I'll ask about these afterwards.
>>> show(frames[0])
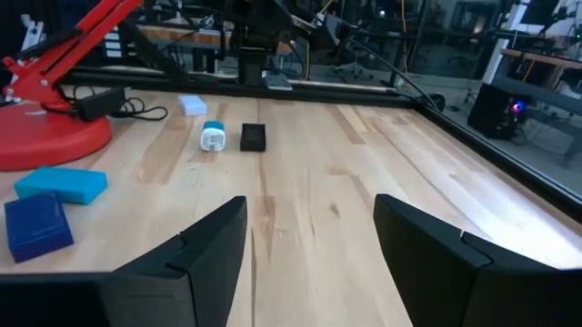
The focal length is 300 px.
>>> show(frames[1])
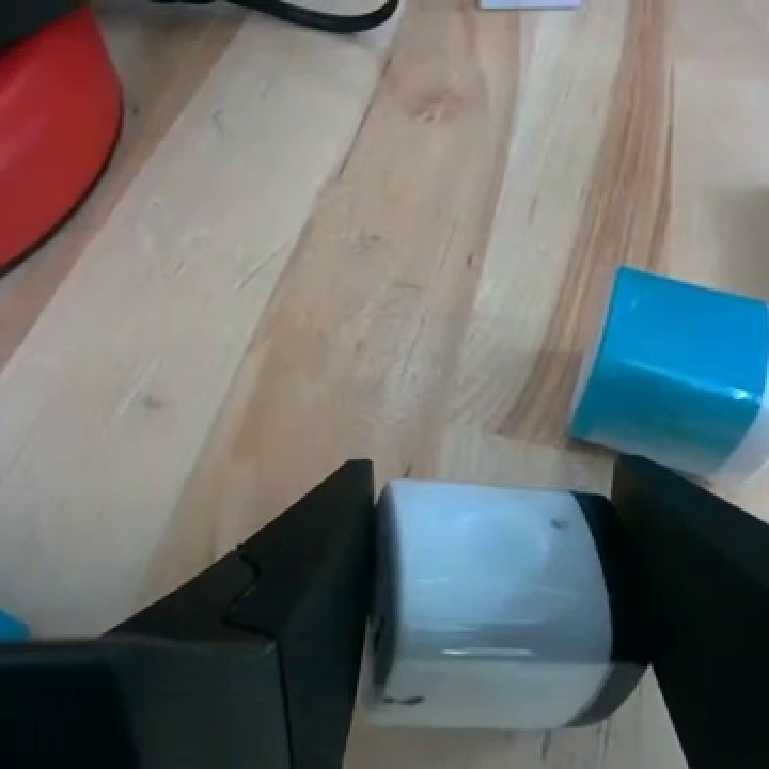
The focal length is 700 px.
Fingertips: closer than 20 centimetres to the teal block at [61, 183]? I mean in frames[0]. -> No
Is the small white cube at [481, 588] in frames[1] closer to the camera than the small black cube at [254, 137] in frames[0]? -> Yes
